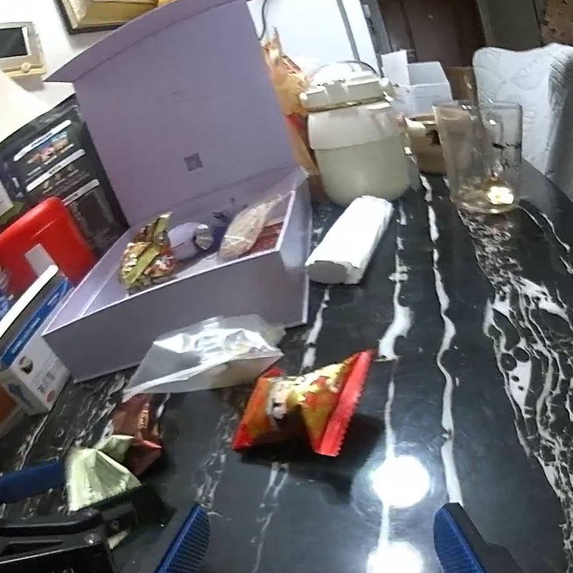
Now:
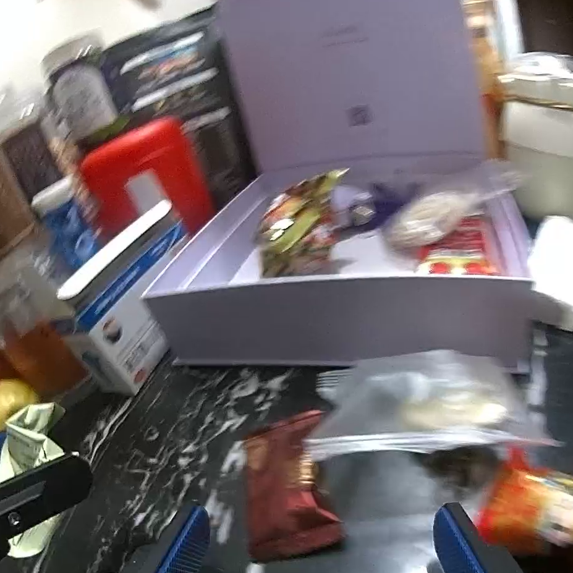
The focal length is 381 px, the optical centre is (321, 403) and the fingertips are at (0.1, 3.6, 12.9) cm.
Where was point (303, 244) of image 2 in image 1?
[148, 274]
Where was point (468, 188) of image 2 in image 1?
[272, 198]
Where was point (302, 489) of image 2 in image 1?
[137, 432]
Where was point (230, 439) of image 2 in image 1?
[106, 420]
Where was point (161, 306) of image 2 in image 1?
[54, 339]
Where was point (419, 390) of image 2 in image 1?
[187, 343]
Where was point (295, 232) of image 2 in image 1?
[139, 267]
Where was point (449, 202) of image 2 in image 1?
[257, 213]
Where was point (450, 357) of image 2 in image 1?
[219, 318]
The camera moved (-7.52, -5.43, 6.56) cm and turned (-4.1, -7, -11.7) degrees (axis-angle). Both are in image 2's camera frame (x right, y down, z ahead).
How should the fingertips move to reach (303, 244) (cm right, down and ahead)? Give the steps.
Match in image 1: (148, 274)
Lens distortion: too large to triangulate
Depth ≈ 23.6 cm
Right of the camera ≈ -1.2 cm
Down from the camera ≈ -10.5 cm
Offset = (right, down, depth) − fingertips = (-1.2, -10.5, 23.6) − (0.1, 3.6, 12.9) = (-1.3, -14.1, 10.7) cm
If I closed now, would that point be between the fingertips? no
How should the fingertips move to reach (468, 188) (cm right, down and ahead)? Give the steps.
Match in image 1: (272, 198)
Lens distortion: too large to triangulate
Depth ≈ 23.9 cm
Right of the camera ≈ 11.1 cm
Down from the camera ≈ -16.2 cm
Offset = (right, down, depth) − fingertips = (11.1, -16.2, 23.9) − (0.1, 3.6, 12.9) = (11.0, -19.8, 11.0) cm
If I closed now, would that point be between the fingertips? no
